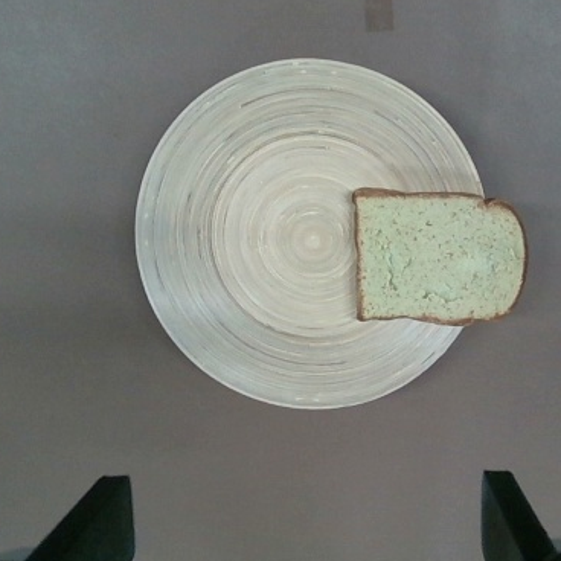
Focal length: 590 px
1. Looking at the image, does the bread at (439,256) sit to the right of the end effector? Answer in JSON.
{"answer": true}
2. Homework: given the wrist camera view, must the robot's hand move up or down to point directly at the bread at (439,256)? Answer in JSON.
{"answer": "up"}
3. Is the bread at (439,256) beyond where the jaws end up after a 17 centimetres advance along their pointing direction? Answer in JSON.
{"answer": true}
